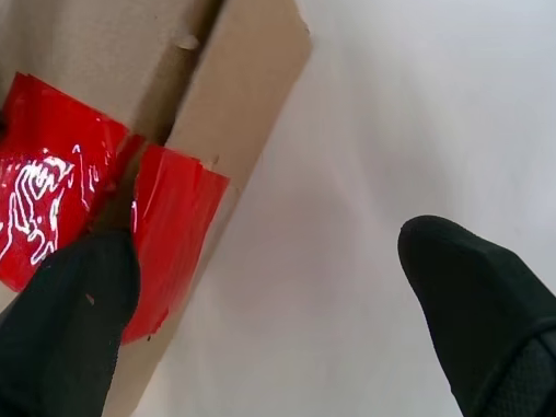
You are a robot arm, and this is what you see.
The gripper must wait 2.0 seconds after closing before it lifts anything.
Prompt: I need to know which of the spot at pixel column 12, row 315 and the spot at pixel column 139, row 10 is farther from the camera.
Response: spot at pixel column 139, row 10

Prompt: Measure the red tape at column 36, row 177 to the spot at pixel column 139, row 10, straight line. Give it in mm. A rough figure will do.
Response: 46

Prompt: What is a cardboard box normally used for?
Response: It is normally used for storing, packing or shipping things.

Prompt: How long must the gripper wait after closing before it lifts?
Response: It must wait 2.0 seconds.

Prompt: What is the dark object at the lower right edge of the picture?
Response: It is one of the gripper's fingers.

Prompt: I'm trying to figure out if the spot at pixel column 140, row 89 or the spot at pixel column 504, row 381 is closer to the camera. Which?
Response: spot at pixel column 504, row 381

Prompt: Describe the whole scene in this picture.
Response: Brown cardboard with shiny red tape on it lies on the left, on a plain whitish surface. Two dark gripper fingers reach in from the lower left and lower right. The rest of the surface on the right is empty.

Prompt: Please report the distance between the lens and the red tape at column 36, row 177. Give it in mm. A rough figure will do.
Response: 99

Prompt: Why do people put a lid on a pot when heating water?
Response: A lid keeps the heat in, so the water boils sooner.

